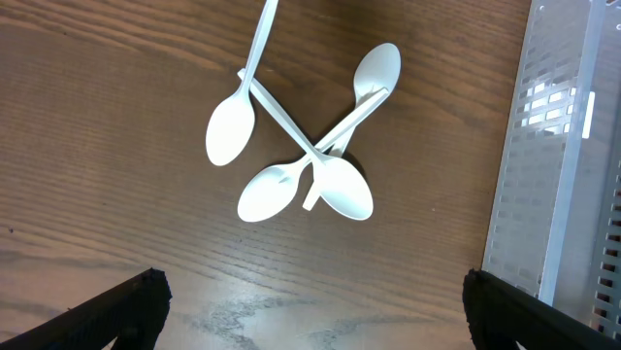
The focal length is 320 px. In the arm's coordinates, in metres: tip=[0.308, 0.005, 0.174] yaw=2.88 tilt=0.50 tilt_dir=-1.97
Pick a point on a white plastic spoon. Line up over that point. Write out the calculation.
White plastic spoon: pixel (270, 190)
Spot straight below the gripper: (294, 221)
Error right in the image ~ -0.021 m
Error up in the image ~ 0.028 m
Image right, in the arm's axes = (cos(yaw), sin(yaw)) = (cos(2.88), sin(2.88)) = (-0.966, 0.259)
Image up, in the arm's axes = (-sin(yaw), cos(yaw)) = (-0.259, -0.966)
Move = error right * image right + error up * image up = -0.021 * (-0.966, 0.259) + 0.028 * (-0.259, -0.966) = (0.013, -0.032) m
New position = tip + move = (0.308, 0.005) + (0.013, -0.032) = (0.321, -0.027) m
Distance to move = sqrt(0.013**2 + (-0.032)**2) = 0.035 m
Already lined up (within 0.02 m)? 0.035 >= 0.02, so no
